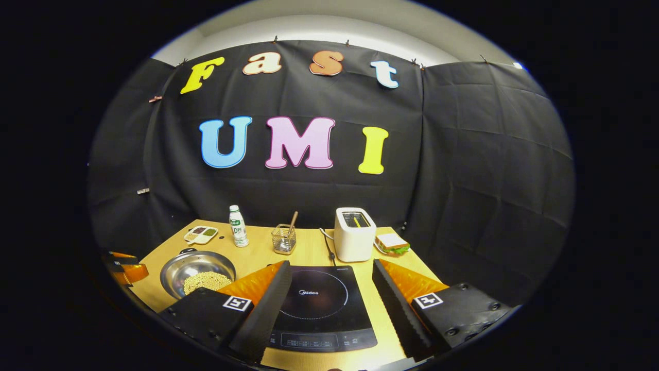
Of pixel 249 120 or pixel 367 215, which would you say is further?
pixel 249 120

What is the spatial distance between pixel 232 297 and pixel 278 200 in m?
0.913

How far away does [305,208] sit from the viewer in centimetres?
98.5

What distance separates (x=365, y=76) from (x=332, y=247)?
47.14 inches

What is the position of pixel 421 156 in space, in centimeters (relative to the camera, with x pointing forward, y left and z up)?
(109.3, -68.5, 28.4)

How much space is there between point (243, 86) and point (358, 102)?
0.736m

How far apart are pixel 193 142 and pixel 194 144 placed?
0.019m

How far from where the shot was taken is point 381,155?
100.6 centimetres

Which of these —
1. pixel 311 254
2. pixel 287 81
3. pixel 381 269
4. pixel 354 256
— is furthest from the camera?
pixel 287 81

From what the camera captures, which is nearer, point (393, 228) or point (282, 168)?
point (282, 168)

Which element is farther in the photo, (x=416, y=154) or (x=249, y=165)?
(x=416, y=154)

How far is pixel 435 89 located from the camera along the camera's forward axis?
2.831 feet

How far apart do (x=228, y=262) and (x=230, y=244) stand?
0.252m

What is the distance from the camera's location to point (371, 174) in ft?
3.343

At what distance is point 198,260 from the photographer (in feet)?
1.356

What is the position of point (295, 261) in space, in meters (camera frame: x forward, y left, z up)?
(0.576, 0.134, -0.310)

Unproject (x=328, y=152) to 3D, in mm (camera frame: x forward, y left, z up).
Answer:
(935, 11, 245)

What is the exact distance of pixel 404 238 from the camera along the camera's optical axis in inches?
47.95

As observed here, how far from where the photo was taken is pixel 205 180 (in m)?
0.801

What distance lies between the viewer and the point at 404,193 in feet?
3.648

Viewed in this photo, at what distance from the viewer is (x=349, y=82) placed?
0.853m

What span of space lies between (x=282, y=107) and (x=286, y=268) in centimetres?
95.2

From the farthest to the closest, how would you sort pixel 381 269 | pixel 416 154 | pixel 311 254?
pixel 416 154
pixel 311 254
pixel 381 269
